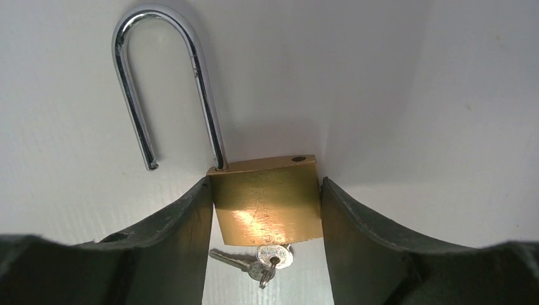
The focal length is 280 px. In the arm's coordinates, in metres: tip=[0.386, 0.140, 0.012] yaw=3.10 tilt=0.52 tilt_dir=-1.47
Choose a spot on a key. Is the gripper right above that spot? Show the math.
Key: pixel (274, 255)
Where the gripper would land: (268, 183)
Gap right in the image ~ 0.004 m
Gap up in the image ~ -0.050 m
Image right, in the arm's axes = (cos(yaw), sin(yaw)) = (cos(3.10), sin(3.10)) = (-0.999, 0.042)
Image up, in the arm's axes = (-sin(yaw), cos(yaw)) = (-0.042, -0.999)
Move = gap right * image right + gap up * image up = 0.004 * (-0.999, 0.042) + (-0.050) * (-0.042, -0.999) = (-0.002, 0.050) m
Goal = tip + move = (0.386, 0.140) + (-0.002, 0.050) = (0.384, 0.190) m
Distance to move = sqrt((-0.002)**2 + 0.050**2) = 0.050 m
Lined up (within 0.02 m)? 0.050 >= 0.02, so no
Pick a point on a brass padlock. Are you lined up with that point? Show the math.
Brass padlock: pixel (267, 203)
Where the gripper would land: (268, 183)
Gap right in the image ~ 0.000 m
Gap up in the image ~ -0.008 m
Image right, in the arm's axes = (cos(yaw), sin(yaw)) = (cos(3.10), sin(3.10)) = (-0.999, 0.042)
Image up, in the arm's axes = (-sin(yaw), cos(yaw)) = (-0.042, -0.999)
Move = gap right * image right + gap up * image up = 0.000 * (-0.999, 0.042) + (-0.008) * (-0.042, -0.999) = (0.000, 0.008) m
Goal = tip + move = (0.386, 0.140) + (0.000, 0.008) = (0.386, 0.148) m
Distance to move = sqrt(0.000**2 + 0.008**2) = 0.008 m
Lined up (within 0.02 m)? 0.008 < 0.02, so yes
